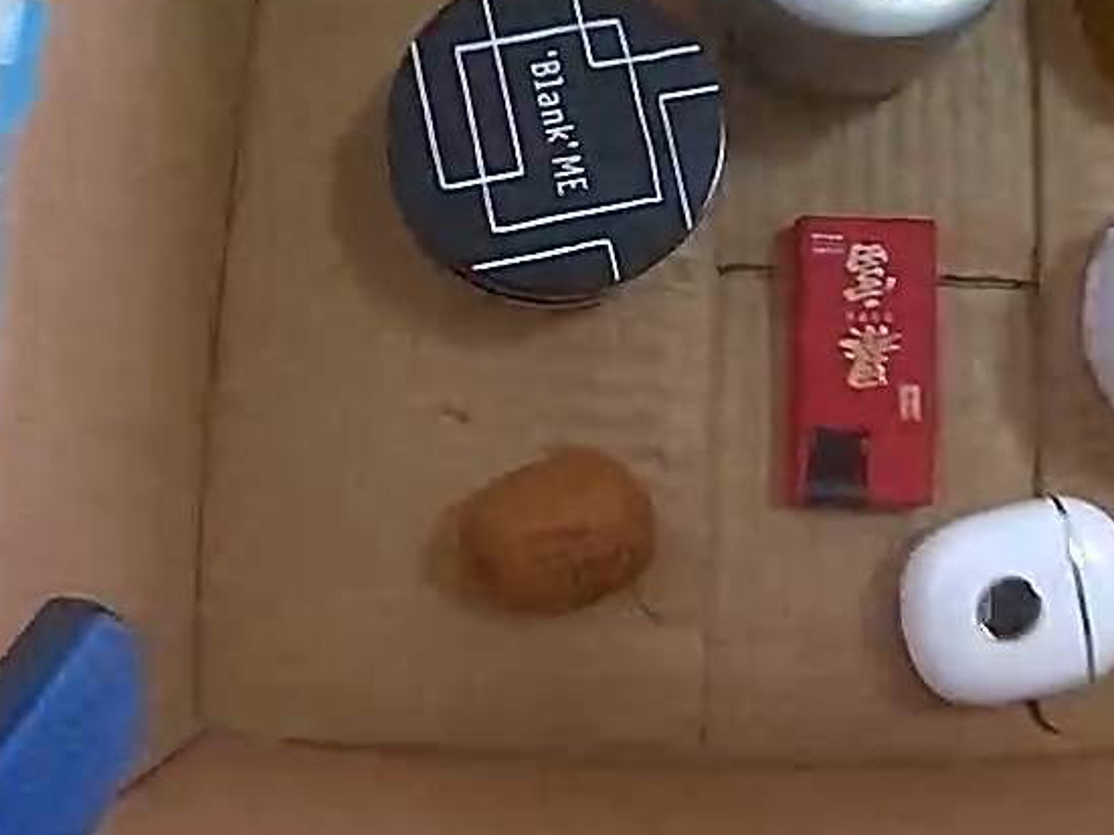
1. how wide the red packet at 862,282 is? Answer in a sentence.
The red packet at 862,282 is approximately 3.5 cm in width.
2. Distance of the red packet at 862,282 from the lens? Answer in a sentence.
From where the picture was taken, the red packet at 862,282 is about 28.7 cm away.
